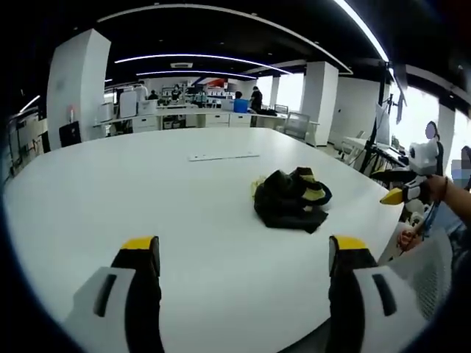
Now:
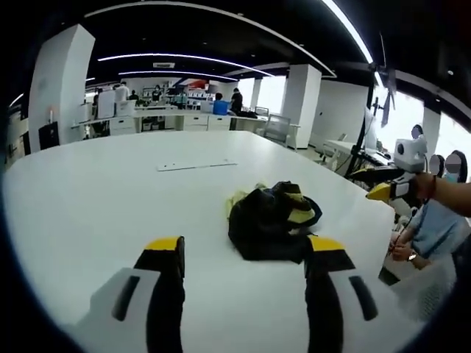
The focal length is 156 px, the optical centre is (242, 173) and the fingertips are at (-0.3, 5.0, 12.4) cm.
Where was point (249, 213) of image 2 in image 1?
[270, 190]
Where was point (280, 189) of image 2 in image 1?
[296, 173]
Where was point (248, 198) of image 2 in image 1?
[270, 178]
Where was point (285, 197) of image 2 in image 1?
[300, 179]
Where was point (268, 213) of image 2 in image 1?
[286, 191]
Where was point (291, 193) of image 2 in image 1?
[305, 174]
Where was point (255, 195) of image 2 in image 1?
[276, 175]
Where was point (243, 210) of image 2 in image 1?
[266, 188]
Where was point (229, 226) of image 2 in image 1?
[255, 201]
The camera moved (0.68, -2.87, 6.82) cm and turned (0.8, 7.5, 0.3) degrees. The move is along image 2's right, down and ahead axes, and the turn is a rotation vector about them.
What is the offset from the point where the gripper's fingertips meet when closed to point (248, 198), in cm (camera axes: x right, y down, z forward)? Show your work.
Same point in image 1: (270, 178)
Lens distortion: small
With the camera's turn undone = (270, 178) rotated by (-0.8, -7.5, -0.3) degrees = (249, 180)
Shift in y = 180 - 198 = -18 px
Pixels from centre = 180 - 173 = 7 px
Depth = (focal length * move down - pixels from centre * move ahead) / shift = (156 * (-2.87) - 7 * 6.82) / (-18) = (-447.72 - 47.74) / (-18) = -495.46 / (-18) = 27.5 cm
Right of the camera = (x - centre x) * depth / focal length = (248 - 242) * 27.5 / 156 = 1.1 cm
Down from the camera = (y - centre y) * depth / focal length = (198 - 173) * 27.5 / 156 = 4.4 cm
Offset = (right, down, depth) - fingertips = (1.1, 4.4, 27.5) - (-0.3, 5.0, 12.4) = (1.4, -0.6, 15.1) cm
Between the fingers? no
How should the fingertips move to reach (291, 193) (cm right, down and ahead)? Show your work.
Same point in image 1: (305, 174)
Lens distortion: small
With the camera's turn undone = (305, 174) rotated by (-0.8, -7.5, -0.3) degrees = (282, 176)
Shift in y = 176 - 193 = -17 px
Pixels from centre = 176 - 173 = 3 px
Depth = (focal length * move down - pixels from centre * move ahead) / shift = (156 * (-2.87) - 3 * 6.82) / (-17) = (-447.72 - 20.46) / (-17) = -468.18 / (-17) = 27.5 cm
Right of the camera ≈ 9.1 cm
Down from the camera ≈ 3.6 cm
Offset = (right, down, depth) - fingertips = (9.1, 3.6, 27.5) - (-0.3, 5.0, 12.4) = (9.4, -1.4, 15.1) cm
Between the fingers? no
